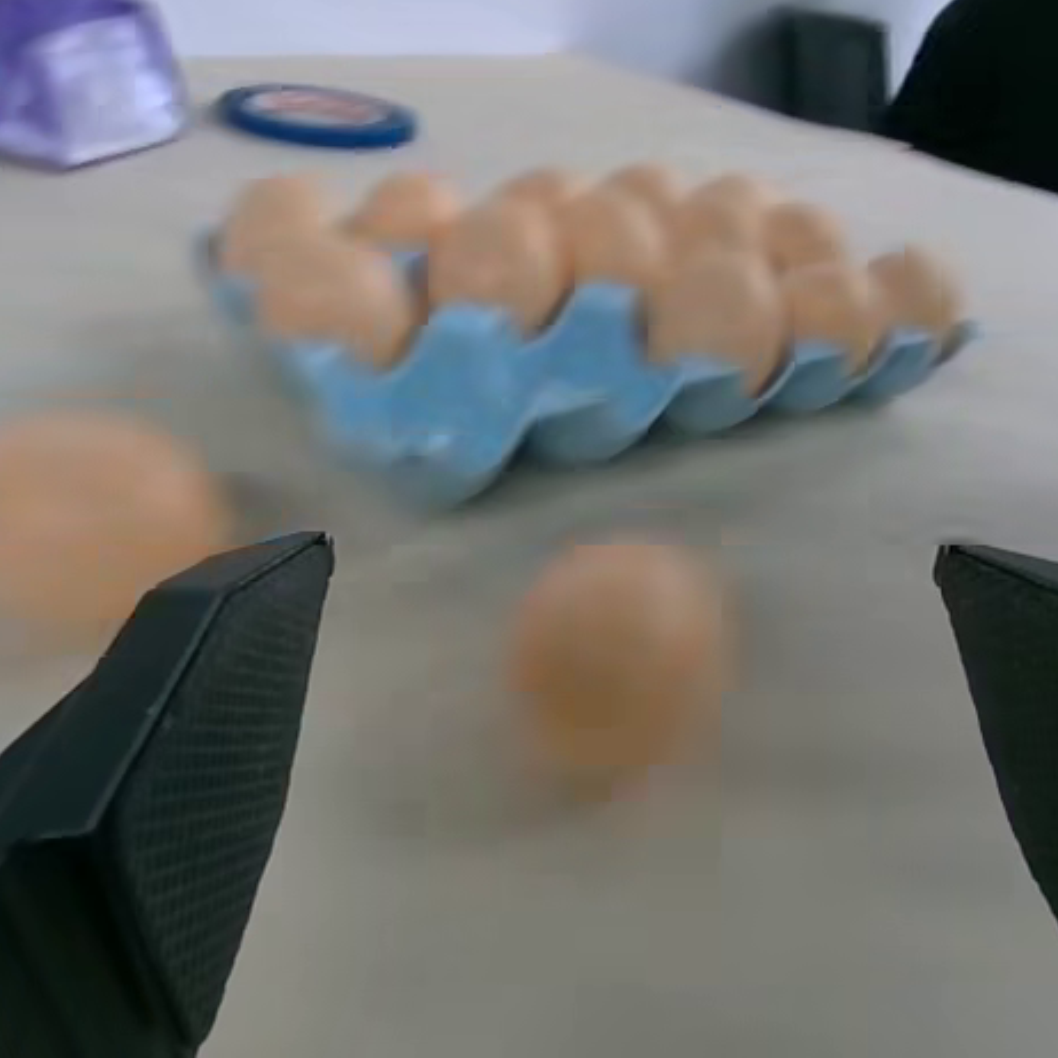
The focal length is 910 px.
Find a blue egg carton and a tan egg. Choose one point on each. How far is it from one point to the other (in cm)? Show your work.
Blue egg carton: pixel (479, 395), depth ≈ 23.2 cm
Tan egg: pixel (720, 308), depth ≈ 26.7 cm
Difference across the image ≈ 7.4 cm
Depth difference = 26.7 − 23.2 = 3.5 cm
Distance = √(difference across the image² + depth difference²) = √(7.4² + 3.5²) = 8.2 cm
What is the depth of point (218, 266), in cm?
27.2
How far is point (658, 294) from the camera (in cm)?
27.3
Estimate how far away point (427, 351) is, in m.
0.236
